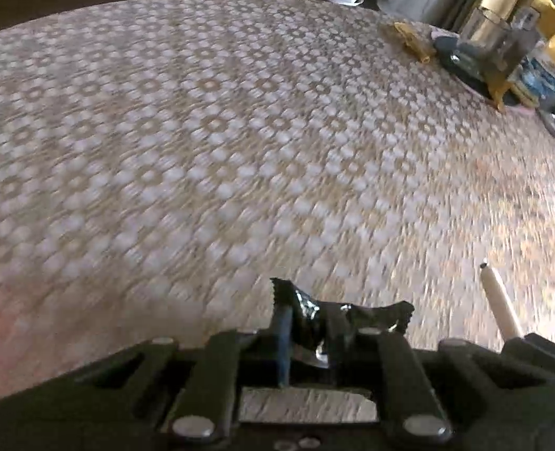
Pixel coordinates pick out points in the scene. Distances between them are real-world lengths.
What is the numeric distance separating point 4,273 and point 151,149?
0.414 ft

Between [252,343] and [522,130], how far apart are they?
444mm

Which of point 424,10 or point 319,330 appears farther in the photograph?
point 424,10

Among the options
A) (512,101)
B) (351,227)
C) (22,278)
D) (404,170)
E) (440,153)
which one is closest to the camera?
(22,278)

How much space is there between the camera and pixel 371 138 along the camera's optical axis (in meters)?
0.311

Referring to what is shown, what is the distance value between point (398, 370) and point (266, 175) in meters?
0.199

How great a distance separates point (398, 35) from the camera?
1.421 feet

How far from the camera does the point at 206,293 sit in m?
0.211

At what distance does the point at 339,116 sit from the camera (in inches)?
12.42

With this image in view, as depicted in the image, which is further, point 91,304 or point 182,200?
point 182,200

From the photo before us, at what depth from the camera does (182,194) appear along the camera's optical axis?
24.1cm

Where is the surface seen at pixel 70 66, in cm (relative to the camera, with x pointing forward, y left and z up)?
(27.9, 17.7, 13.2)

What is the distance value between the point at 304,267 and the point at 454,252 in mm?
118

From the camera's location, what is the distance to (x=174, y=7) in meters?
0.353

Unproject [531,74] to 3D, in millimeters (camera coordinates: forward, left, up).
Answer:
(393, -315, 192)

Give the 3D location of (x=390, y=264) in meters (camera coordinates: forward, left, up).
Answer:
(0.249, -0.073, -0.026)

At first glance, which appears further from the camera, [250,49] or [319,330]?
[250,49]

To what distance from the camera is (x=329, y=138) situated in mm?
298

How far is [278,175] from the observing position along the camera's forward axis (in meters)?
0.267

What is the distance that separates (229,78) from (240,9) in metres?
0.129

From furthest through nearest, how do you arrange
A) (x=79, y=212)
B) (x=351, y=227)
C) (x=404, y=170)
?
(x=404, y=170) > (x=351, y=227) > (x=79, y=212)

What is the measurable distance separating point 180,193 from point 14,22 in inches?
52.81

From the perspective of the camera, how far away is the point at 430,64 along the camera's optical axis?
16.27 inches
